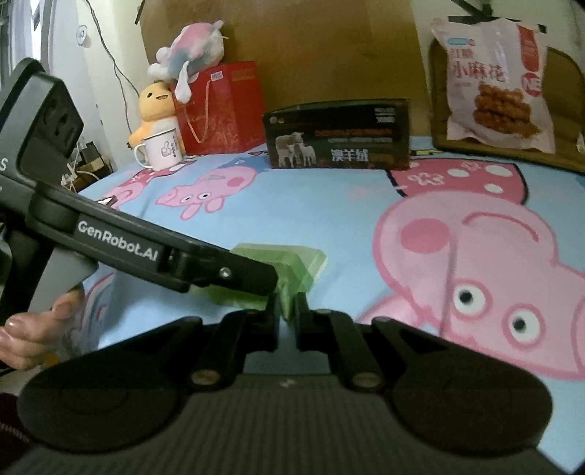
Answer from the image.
Q1. Estimate the camera's range to the white mug. Report lengths in meters. Round it. It may not be in the frame, in which case answer "None".
A1. 0.55 meters or so.

Q2. please estimate depth for pixel (308, 259)
Report lengths in meters. Round it.
A2. Looks like 0.16 meters.

Q3. How much farther from the viewer is pixel (279, 34) than pixel (386, 159) in meters? Round it.
A3. Around 0.16 meters deeper.

Q4. Could you estimate how far the brown board at pixel (512, 154) is from the camera in meters? Round it. It may not be in the frame, in which case answer "None".
A4. About 0.29 meters from the camera.

